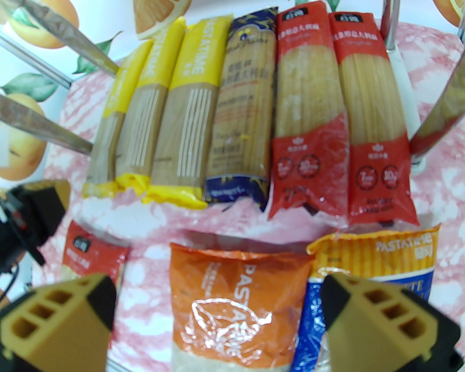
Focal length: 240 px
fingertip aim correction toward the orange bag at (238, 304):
right 2.0 centimetres and down 14.9 centimetres
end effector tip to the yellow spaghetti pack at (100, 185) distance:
27.4 centimetres
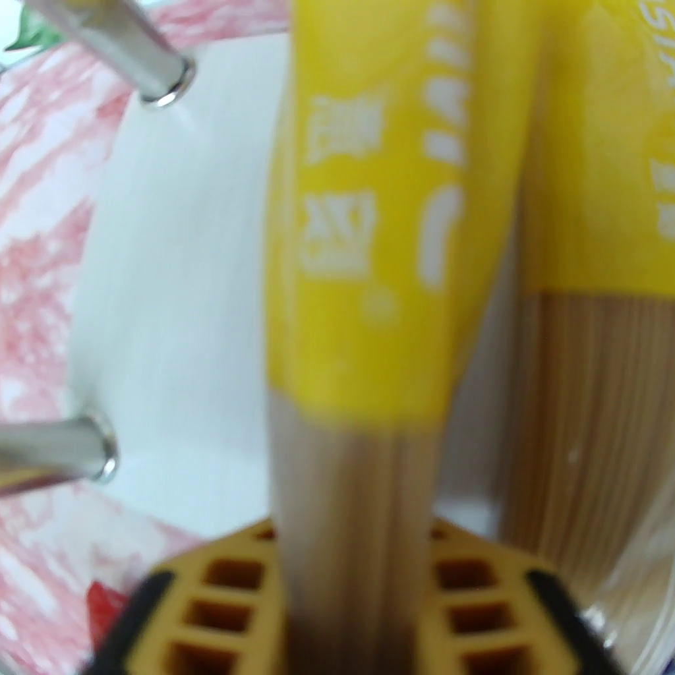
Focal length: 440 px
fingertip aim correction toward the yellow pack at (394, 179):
right 0.3 centimetres and up 7.6 centimetres
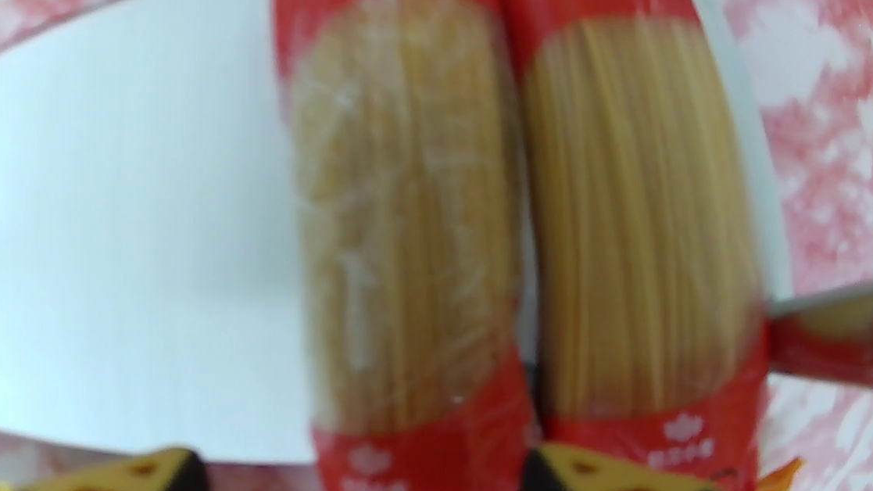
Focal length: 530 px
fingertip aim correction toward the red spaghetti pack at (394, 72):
right 0.6 centimetres and up 5.9 centimetres
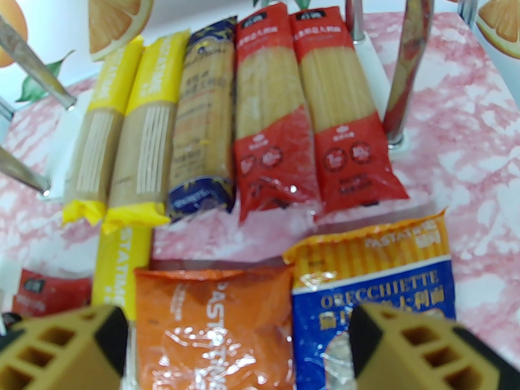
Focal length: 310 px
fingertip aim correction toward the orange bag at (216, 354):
left 2.2 centimetres and down 18.0 centimetres
